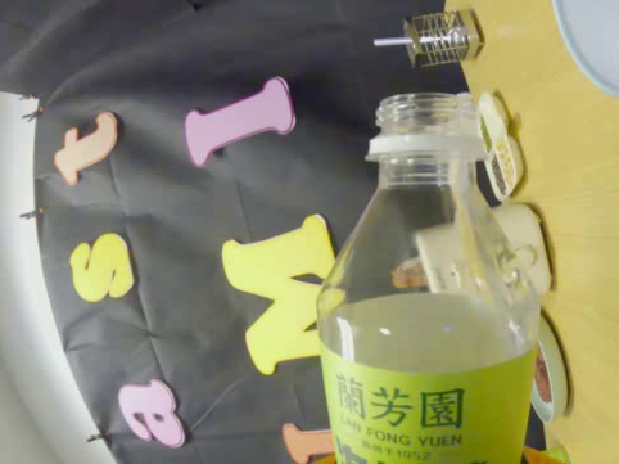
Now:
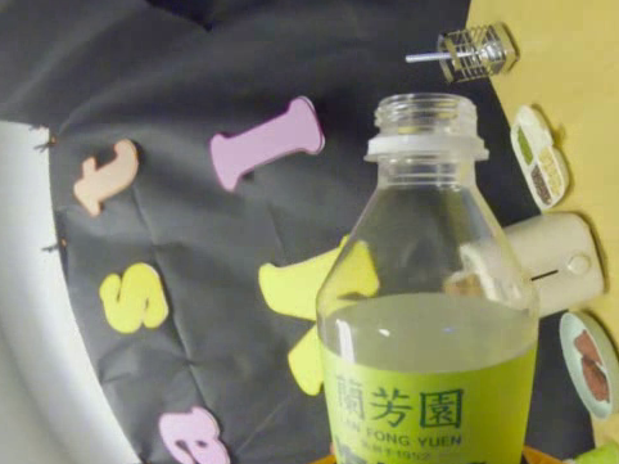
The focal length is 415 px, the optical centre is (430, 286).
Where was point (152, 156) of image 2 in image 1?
[130, 129]
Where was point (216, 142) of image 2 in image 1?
[191, 117]
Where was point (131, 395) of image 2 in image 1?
[93, 364]
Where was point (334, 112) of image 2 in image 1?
[306, 93]
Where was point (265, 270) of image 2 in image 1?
[228, 246]
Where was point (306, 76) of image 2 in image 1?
[284, 57]
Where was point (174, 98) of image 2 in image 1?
[157, 74]
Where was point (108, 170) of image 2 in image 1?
[88, 141]
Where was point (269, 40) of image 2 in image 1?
[252, 21]
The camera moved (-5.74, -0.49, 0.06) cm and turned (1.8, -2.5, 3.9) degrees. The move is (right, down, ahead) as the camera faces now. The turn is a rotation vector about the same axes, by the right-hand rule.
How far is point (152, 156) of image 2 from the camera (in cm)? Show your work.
Same point in image 1: (130, 129)
Lens distortion: too large to triangulate
Depth ≈ 80.2 cm
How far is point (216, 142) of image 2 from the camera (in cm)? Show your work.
Same point in image 1: (191, 117)
Lens distortion: too large to triangulate
Depth ≈ 79.5 cm
